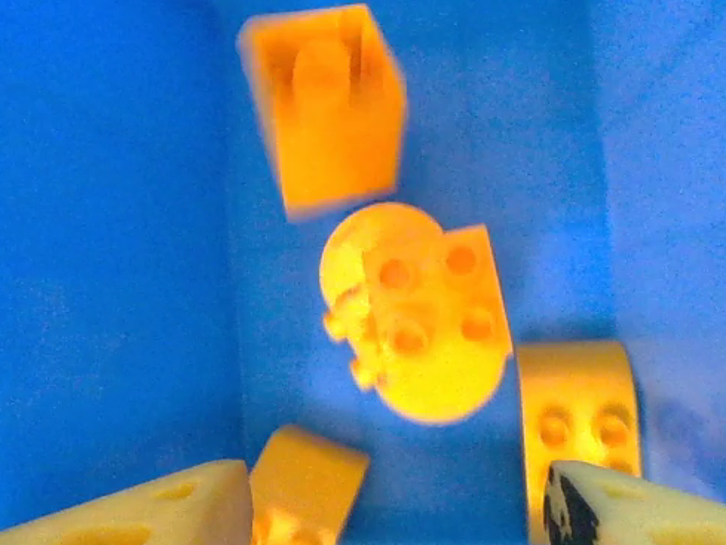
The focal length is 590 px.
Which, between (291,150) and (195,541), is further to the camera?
(291,150)

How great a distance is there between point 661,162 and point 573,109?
57 millimetres

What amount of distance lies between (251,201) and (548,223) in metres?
0.101

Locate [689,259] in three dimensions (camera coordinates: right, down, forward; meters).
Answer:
(0.070, -0.003, 0.122)

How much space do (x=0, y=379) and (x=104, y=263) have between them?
3.8 centimetres

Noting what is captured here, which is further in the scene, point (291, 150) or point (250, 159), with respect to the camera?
point (250, 159)

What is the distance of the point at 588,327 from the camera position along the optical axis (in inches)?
7.17

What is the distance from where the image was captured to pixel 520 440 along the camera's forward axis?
186 mm

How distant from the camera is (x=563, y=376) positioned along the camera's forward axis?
0.168 meters

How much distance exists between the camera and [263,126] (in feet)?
0.671

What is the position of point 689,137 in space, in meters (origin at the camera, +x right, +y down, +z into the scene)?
(0.068, -0.028, 0.118)

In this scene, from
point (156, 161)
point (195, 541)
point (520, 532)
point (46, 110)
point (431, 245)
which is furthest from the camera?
point (520, 532)

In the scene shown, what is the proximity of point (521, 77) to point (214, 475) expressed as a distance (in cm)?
15.8

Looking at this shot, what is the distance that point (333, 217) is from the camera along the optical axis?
0.652 feet

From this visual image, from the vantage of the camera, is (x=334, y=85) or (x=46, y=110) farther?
(x=334, y=85)

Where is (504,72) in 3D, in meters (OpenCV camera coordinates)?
(0.047, -0.066, 0.190)

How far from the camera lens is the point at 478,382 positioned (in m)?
0.148

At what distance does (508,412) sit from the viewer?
0.187 m

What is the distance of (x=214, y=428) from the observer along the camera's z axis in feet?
0.596

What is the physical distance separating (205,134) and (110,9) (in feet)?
0.168

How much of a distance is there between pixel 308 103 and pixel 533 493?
0.128 metres

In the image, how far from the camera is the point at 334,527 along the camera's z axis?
16.8 cm

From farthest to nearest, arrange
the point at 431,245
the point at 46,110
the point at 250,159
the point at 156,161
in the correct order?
the point at 250,159 > the point at 156,161 > the point at 431,245 > the point at 46,110
